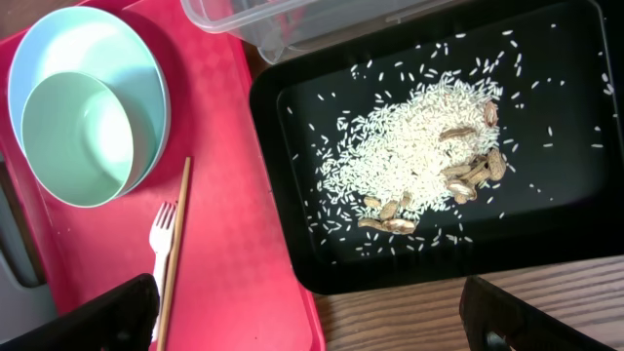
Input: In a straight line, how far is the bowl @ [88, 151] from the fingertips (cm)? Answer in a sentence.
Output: Measured at the fingertips, my distance to the bowl @ [88, 151] is 32.8 centimeters.
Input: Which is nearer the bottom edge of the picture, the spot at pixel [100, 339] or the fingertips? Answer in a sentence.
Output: The spot at pixel [100, 339] is nearer the bottom of the picture than the fingertips.
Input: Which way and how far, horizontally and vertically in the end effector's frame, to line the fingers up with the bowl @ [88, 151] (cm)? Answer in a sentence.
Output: The in-plane displacement from the gripper axis to the bowl @ [88, 151] amounts to 23.0 centimeters left and 4.1 centimeters down.
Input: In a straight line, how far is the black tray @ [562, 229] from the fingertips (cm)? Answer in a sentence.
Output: Measured at the fingertips, my distance to the black tray @ [562, 229] is 24.8 centimeters.
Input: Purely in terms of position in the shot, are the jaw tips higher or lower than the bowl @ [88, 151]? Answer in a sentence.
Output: In the shot, the jaw tips appear lower than the bowl @ [88, 151].
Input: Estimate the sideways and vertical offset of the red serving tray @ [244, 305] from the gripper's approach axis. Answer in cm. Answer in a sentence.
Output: The sideways and vertical offset from the gripper's axis to the red serving tray @ [244, 305] is 6.6 centimeters left and 17.9 centimeters down.
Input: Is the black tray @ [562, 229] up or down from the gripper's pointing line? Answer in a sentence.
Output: In the gripper's own frame, the vertical direction toward the black tray @ [562, 229] is down.
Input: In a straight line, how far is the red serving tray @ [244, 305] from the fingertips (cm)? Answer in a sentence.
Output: Measured at the fingertips, my distance to the red serving tray @ [244, 305] is 25.0 centimeters.
